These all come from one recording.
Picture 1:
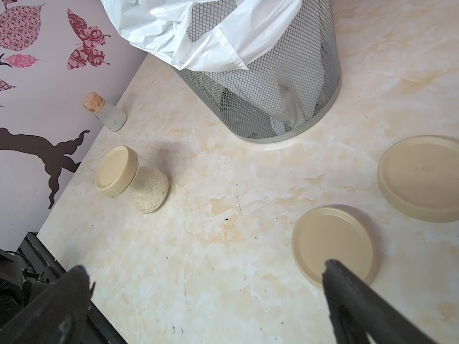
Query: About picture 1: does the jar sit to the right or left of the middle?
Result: left
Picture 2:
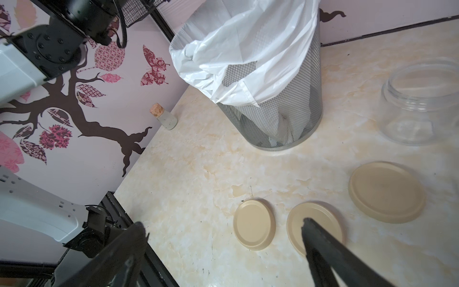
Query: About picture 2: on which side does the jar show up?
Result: right
